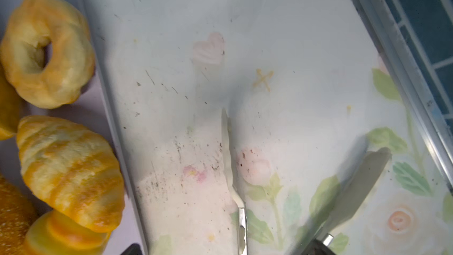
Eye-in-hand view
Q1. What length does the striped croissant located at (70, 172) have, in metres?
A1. around 0.115m

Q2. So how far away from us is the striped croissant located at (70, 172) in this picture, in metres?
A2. around 0.154m

